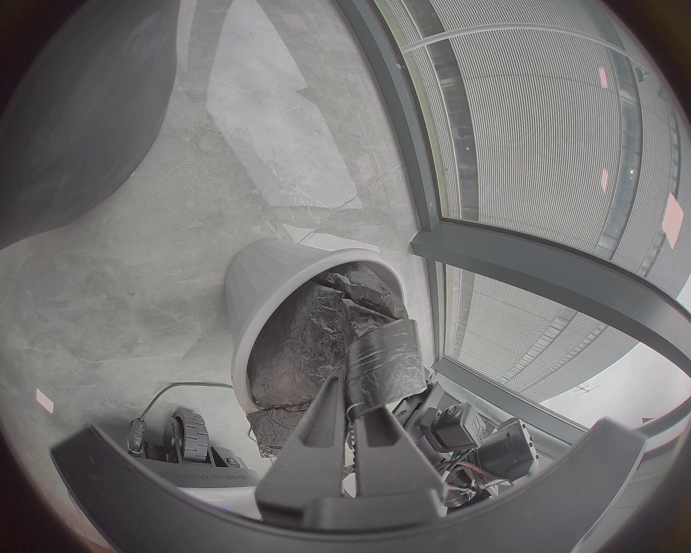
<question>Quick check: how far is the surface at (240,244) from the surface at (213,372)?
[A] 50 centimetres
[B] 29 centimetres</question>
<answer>B</answer>
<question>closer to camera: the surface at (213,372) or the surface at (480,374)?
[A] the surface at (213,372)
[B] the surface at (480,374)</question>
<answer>A</answer>
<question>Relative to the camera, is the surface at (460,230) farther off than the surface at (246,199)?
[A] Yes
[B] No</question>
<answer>A</answer>
